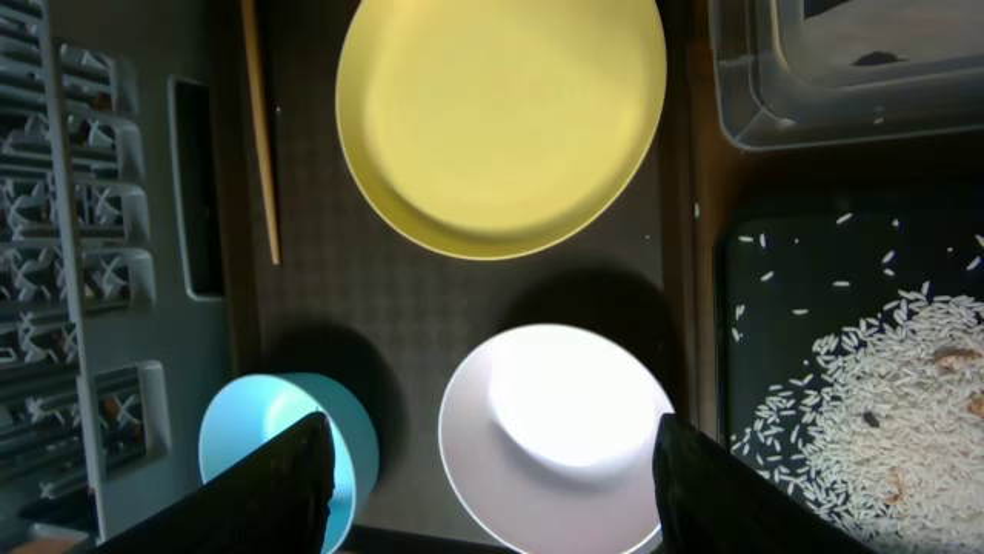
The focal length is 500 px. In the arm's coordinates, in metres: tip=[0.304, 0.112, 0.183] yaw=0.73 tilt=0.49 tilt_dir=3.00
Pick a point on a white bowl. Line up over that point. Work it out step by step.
White bowl: pixel (555, 405)
Spot straight below the gripper: (592, 332)
Gap right in the picture: about -0.026 m
Gap up in the picture: about -0.050 m
Picture right, in the arm's axes = (cos(yaw), sin(yaw)) = (cos(0.73), sin(0.73)) = (0.745, 0.667)
Picture up, in the arm's axes = (-sin(yaw), cos(yaw)) = (-0.667, 0.745)
Move = gap right * picture right + gap up * picture up = -0.026 * (0.745, 0.667) + (-0.050) * (-0.667, 0.745) = (0.014, -0.055) m
New position = tip + move = (0.304, 0.112) + (0.014, -0.055) = (0.318, 0.057) m
Length of the move = sqrt(0.014^2 + (-0.055)^2) = 0.057 m
Lined up already (within 0.02 m)? 0.057 >= 0.02, so no
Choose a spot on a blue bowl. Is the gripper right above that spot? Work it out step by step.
Blue bowl: pixel (262, 402)
Spot straight below the gripper: (592, 332)
Gap right in the picture: about -0.222 m
Gap up in the picture: about -0.065 m
Picture right, in the arm's axes = (cos(yaw), sin(yaw)) = (cos(0.73), sin(0.73)) = (0.745, 0.667)
Picture up, in the arm's axes = (-sin(yaw), cos(yaw)) = (-0.667, 0.745)
Move = gap right * picture right + gap up * picture up = -0.222 * (0.745, 0.667) + (-0.065) * (-0.667, 0.745) = (-0.122, -0.196) m
New position = tip + move = (0.304, 0.112) + (-0.122, -0.196) = (0.182, -0.084) m
Length of the move = sqrt((-0.122)^2 + (-0.196)^2) = 0.231 m
Lined up (within 0.02 m)? 0.231 >= 0.02, so no
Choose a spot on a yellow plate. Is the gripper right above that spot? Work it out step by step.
Yellow plate: pixel (500, 99)
Spot straight below the gripper: (592, 332)
Gap right in the picture: about -0.058 m
Gap up in the picture: about 0.123 m
Picture right, in the arm's axes = (cos(yaw), sin(yaw)) = (cos(0.73), sin(0.73)) = (0.745, 0.667)
Picture up, in the arm's axes = (-sin(yaw), cos(yaw)) = (-0.667, 0.745)
Move = gap right * picture right + gap up * picture up = -0.058 * (0.745, 0.667) + 0.123 * (-0.667, 0.745) = (-0.125, 0.053) m
New position = tip + move = (0.304, 0.112) + (-0.125, 0.053) = (0.179, 0.165) m
Length of the move = sqrt((-0.125)^2 + 0.053^2) = 0.136 m
Lined up (within 0.02 m)? 0.136 >= 0.02, so no
